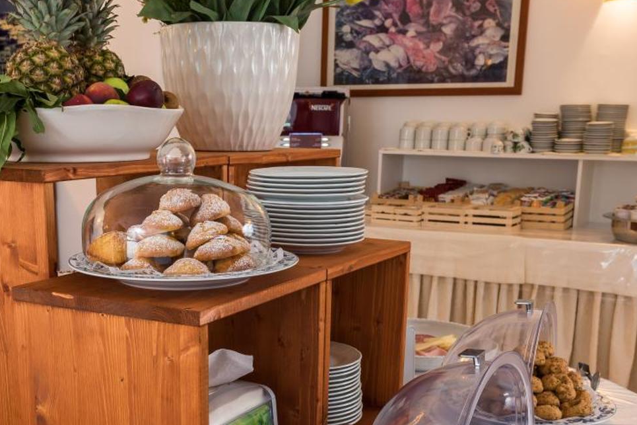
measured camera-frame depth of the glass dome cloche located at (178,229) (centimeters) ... 144.9
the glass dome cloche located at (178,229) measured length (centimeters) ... 30.5
